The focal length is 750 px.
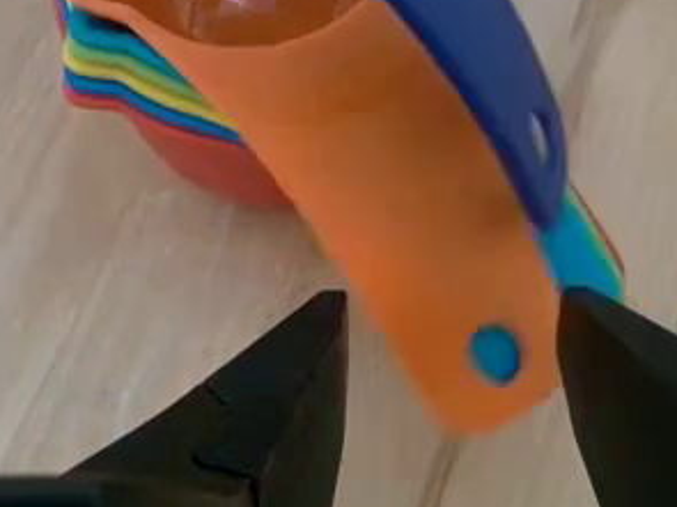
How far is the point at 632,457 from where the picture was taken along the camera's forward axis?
0.082 m

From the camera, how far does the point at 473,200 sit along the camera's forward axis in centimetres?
11.8

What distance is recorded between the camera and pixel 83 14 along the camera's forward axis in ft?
0.462

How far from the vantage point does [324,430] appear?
8.7 cm

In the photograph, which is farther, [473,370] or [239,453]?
[473,370]

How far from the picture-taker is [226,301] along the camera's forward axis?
7.36 inches

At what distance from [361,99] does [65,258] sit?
10.5cm

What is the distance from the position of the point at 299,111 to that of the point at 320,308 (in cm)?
3.7

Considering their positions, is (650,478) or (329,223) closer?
(650,478)

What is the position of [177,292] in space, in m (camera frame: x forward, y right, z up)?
(0.188, -0.039, -0.009)

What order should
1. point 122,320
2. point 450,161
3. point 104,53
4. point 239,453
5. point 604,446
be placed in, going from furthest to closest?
point 122,320 > point 104,53 > point 450,161 > point 604,446 > point 239,453

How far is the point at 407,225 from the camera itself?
119 mm

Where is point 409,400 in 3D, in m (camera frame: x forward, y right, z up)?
(0.178, 0.017, -0.035)

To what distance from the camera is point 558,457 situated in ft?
0.569

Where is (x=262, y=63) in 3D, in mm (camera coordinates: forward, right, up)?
(121, -12, 31)

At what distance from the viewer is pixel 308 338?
0.088 meters

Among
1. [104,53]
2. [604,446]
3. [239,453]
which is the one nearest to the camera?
[239,453]

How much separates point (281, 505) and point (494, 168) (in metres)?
0.067

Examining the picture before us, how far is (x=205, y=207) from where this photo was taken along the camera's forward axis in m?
0.194

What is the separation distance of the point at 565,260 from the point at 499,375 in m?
0.022

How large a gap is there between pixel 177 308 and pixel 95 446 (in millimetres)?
36

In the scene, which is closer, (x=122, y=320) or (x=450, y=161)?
(x=450, y=161)

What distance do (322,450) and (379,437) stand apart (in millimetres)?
94
